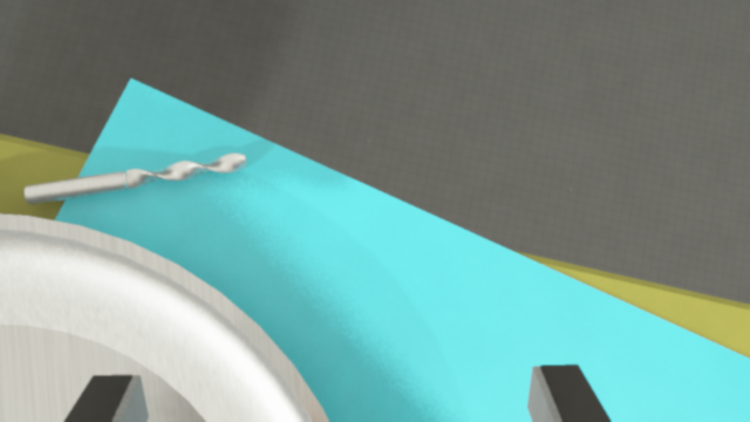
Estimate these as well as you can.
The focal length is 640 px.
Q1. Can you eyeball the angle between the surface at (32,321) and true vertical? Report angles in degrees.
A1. 77 degrees.

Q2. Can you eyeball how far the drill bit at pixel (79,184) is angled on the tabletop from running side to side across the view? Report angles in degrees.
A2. 11 degrees.

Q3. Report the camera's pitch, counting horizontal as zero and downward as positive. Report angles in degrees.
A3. 80 degrees.

